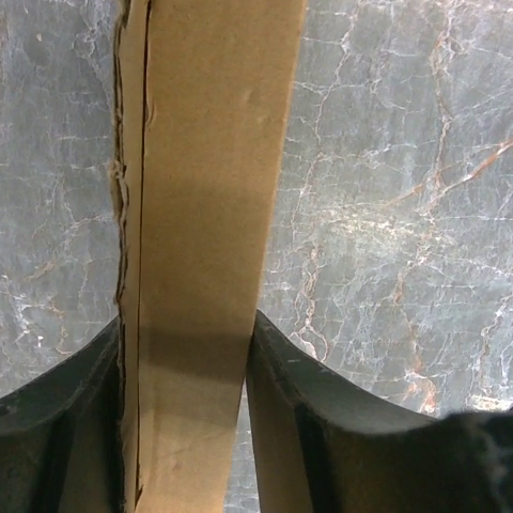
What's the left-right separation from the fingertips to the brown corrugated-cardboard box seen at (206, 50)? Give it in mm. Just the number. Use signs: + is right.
+4
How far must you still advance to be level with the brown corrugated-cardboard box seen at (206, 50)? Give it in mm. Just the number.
8
